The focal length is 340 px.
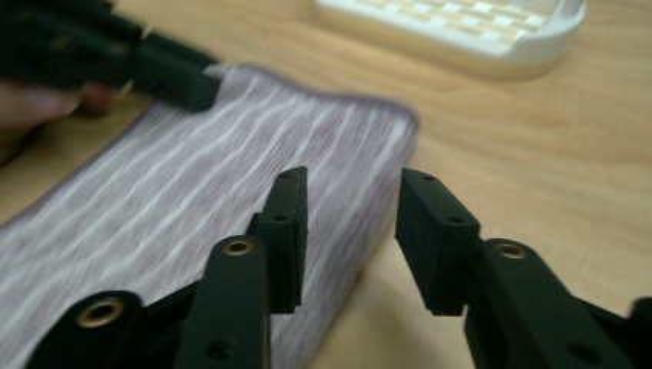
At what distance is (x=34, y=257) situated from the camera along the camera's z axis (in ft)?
0.473

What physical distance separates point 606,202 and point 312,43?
0.179 metres

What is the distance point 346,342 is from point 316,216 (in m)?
0.050

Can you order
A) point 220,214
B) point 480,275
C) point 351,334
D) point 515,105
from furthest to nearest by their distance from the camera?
1. point 515,105
2. point 220,214
3. point 351,334
4. point 480,275

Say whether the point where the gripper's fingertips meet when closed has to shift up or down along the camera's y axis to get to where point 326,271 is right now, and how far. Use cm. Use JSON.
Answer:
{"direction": "down", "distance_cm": 2.7}

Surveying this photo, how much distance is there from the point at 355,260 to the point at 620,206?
4.30 inches

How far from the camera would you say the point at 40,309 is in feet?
0.428

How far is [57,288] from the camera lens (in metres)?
0.135

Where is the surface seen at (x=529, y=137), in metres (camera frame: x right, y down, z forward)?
(0.097, -0.022, 0.158)

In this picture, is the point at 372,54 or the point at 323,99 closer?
the point at 323,99

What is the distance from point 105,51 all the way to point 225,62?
82mm

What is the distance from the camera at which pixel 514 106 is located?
170 millimetres

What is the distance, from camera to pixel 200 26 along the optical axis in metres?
0.247

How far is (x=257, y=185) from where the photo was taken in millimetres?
152

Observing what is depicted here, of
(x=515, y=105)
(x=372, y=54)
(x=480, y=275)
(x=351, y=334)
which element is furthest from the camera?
(x=372, y=54)

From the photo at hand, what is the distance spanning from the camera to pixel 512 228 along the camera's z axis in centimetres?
13.3

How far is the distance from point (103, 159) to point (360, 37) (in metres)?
0.168

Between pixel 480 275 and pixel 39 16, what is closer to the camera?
pixel 480 275

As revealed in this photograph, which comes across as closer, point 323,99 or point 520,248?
point 520,248

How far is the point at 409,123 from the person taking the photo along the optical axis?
164 mm

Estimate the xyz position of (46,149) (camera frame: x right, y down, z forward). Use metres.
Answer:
(-0.158, -0.019, 0.188)

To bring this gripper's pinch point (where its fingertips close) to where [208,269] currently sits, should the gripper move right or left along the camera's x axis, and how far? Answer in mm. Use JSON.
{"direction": "left", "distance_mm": 31}

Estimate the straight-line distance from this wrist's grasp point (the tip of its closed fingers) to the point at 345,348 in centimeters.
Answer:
5.0

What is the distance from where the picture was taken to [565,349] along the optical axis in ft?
0.152

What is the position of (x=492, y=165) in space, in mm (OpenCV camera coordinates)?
(76, -9, 151)

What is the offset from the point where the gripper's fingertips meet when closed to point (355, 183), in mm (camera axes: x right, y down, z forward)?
(5, -7, 35)

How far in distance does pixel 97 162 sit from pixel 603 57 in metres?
0.281
